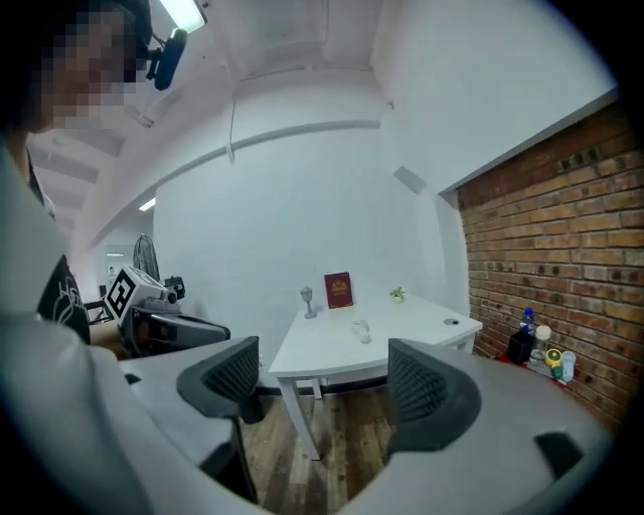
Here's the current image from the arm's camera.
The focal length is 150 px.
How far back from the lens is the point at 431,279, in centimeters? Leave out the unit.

92.6

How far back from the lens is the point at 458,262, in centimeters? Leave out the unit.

80.9

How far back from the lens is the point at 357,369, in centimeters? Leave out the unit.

39.7

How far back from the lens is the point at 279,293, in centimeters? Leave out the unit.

99.8

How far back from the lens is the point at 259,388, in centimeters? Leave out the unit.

101.5

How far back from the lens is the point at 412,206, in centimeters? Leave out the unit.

97.3

